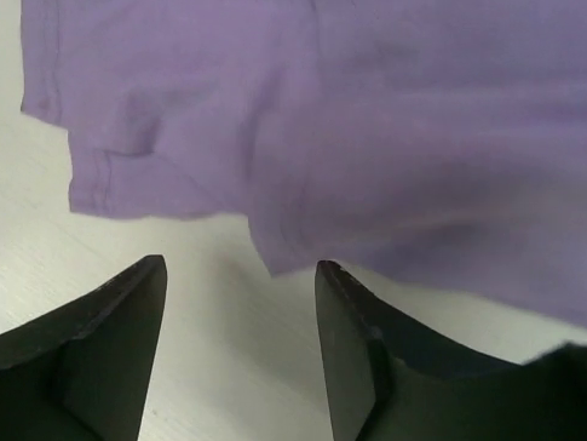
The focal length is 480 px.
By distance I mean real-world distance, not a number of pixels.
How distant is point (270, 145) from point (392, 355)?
10.6cm

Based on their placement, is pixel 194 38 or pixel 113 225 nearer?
pixel 194 38

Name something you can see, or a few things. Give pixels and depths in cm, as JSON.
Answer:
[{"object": "short sleeve", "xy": [126, 81], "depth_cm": 17.8}, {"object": "shirt", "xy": [415, 104], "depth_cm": 15.1}]

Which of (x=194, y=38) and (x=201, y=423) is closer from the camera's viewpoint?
(x=194, y=38)

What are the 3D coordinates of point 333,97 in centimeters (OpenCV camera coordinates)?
(1.3, -4.1, 15.8)

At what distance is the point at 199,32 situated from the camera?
16.5cm

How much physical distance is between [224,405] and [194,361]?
0.024 metres

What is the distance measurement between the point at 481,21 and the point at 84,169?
0.158m

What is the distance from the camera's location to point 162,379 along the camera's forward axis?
0.214 meters

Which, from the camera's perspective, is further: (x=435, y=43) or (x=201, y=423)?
(x=201, y=423)

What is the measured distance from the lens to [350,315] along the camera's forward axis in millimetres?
102

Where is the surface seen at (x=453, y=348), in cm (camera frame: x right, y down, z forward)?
(2.7, 2.1, 8.1)

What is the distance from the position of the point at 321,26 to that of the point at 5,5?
135 mm

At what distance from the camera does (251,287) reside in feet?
0.613

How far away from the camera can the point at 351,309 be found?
104mm

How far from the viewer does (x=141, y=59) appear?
6.86 inches

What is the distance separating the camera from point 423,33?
14.5 centimetres

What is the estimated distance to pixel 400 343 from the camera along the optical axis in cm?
8.5
